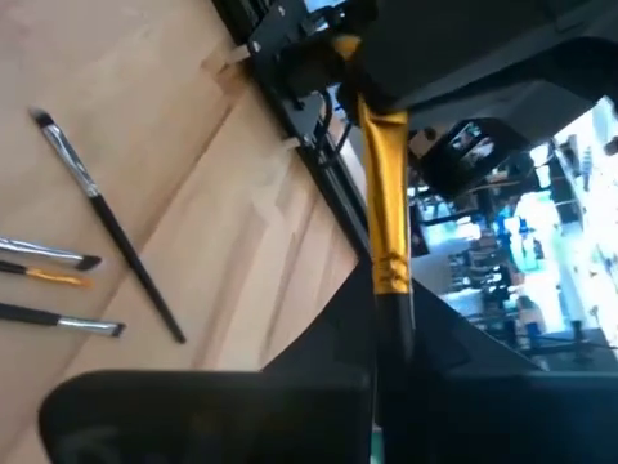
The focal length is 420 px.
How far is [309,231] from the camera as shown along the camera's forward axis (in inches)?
18.87

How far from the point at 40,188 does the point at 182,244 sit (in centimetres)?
9.6

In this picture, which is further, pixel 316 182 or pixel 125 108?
pixel 316 182

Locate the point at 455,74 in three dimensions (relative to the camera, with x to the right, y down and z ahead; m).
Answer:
(0.025, -0.027, 0.070)

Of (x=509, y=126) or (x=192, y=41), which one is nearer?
(x=509, y=126)

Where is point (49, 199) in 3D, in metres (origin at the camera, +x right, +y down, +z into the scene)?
(-0.130, -0.016, 0.219)

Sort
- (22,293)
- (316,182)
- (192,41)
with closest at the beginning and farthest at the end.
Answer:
(22,293) < (192,41) < (316,182)

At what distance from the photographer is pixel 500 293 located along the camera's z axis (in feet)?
13.98

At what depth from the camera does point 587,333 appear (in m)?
2.59

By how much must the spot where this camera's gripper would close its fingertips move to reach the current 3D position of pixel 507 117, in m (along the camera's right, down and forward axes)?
(0.039, -0.052, 0.009)

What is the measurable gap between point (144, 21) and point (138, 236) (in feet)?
0.54

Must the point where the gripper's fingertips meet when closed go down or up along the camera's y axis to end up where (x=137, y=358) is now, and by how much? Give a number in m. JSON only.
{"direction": "down", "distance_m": 0.053}

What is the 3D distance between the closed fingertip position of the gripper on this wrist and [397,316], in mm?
39

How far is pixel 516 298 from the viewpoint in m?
4.20

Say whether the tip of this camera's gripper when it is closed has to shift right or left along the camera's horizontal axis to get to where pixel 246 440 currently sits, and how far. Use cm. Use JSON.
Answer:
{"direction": "left", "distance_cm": 2.5}

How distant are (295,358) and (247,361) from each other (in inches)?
11.21

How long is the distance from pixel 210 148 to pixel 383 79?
0.29 m

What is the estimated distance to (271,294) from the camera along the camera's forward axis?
38.0cm

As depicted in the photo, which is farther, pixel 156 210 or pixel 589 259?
pixel 589 259

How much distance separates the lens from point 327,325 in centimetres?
7.1

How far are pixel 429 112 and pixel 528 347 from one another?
3017 millimetres

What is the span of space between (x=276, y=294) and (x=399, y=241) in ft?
1.07

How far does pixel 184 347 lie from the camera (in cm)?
27.7

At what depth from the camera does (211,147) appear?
34.9 cm

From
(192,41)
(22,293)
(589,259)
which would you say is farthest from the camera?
(589,259)

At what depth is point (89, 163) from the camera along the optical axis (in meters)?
0.24

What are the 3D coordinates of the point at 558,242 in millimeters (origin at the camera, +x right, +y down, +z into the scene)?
(2720, 120, 4328)
